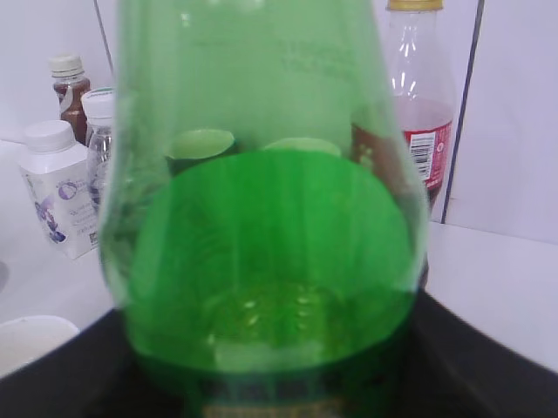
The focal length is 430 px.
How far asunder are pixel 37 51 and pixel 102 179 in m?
0.353

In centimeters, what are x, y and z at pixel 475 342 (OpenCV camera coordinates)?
(3.3, 2.6, 7.4)

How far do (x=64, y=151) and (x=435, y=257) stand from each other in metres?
0.347

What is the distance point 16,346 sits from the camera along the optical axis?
252 millimetres

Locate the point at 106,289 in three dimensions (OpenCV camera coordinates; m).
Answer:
(-0.153, 0.085, 0.378)

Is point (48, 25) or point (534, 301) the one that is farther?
point (48, 25)

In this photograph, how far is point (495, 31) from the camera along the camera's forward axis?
13.13 inches

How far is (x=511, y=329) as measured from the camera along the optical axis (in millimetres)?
311

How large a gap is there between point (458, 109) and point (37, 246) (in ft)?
1.394

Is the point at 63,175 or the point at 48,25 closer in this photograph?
the point at 63,175

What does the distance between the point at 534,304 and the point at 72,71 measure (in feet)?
1.583

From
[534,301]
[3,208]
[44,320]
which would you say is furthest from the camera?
[3,208]

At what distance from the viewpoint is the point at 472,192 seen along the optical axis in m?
0.405

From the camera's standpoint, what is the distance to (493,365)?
2.65 inches

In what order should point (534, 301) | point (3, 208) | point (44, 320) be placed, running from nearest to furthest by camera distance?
1. point (44, 320)
2. point (534, 301)
3. point (3, 208)

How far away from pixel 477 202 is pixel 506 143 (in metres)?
0.064

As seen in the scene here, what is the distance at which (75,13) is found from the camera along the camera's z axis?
0.507 m

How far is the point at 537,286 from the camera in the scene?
13.56 inches

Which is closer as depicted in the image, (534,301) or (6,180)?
(534,301)

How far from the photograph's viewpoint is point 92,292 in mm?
375

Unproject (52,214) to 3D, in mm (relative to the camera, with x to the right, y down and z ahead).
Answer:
(-211, 20, 399)

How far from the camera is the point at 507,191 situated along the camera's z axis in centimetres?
38.9

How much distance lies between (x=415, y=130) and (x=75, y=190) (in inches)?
12.07
